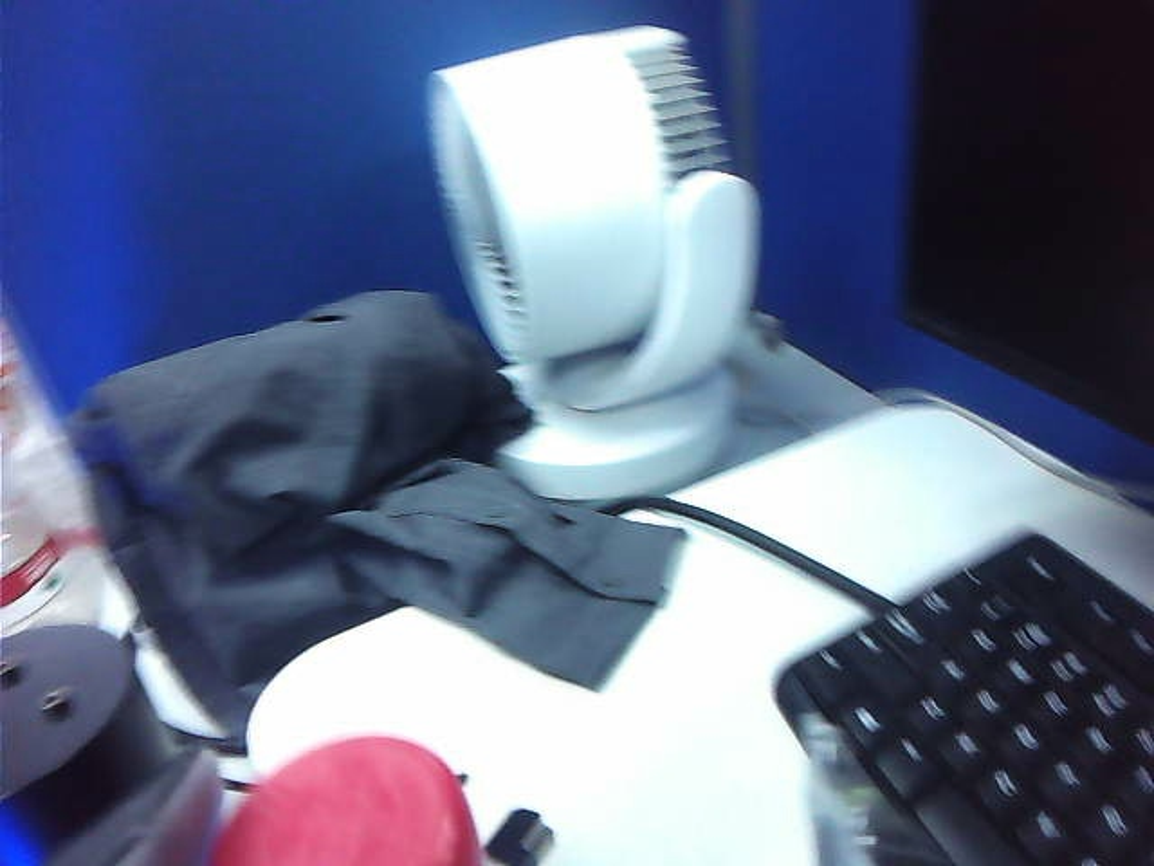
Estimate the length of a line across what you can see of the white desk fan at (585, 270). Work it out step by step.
Actual size ≈ 20.6 cm
Edges: (471, 294), (757, 234)
Size in pixels = √((757 - 471)² + (294 - 234)²) = 292 px
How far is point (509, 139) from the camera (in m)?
0.465
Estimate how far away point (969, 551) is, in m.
0.441
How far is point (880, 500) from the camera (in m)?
0.484
